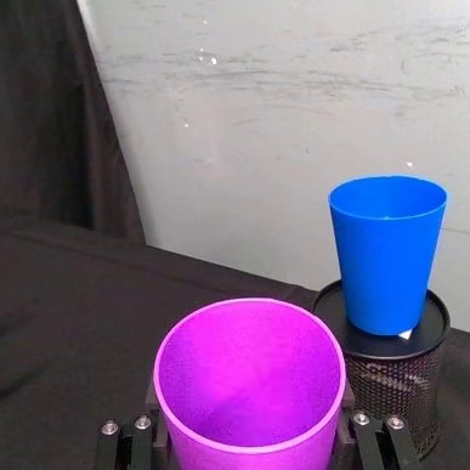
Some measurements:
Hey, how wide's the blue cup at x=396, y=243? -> 5.1 centimeters.
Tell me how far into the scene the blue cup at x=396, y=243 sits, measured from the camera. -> 24.4 centimeters.
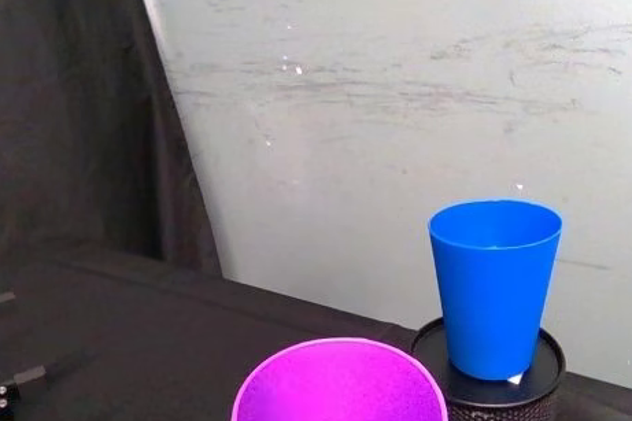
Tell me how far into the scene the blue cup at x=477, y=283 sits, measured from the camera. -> 25.1 centimeters.
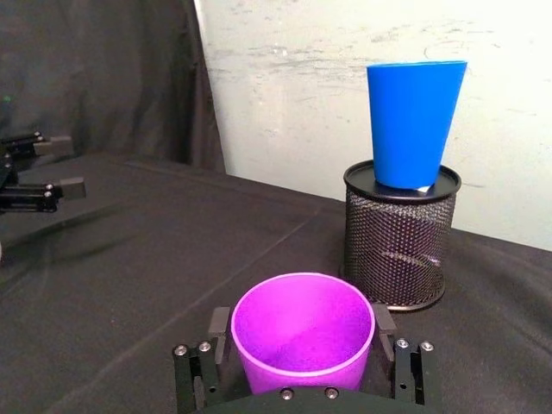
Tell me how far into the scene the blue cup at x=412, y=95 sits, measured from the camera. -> 20.6 centimeters.
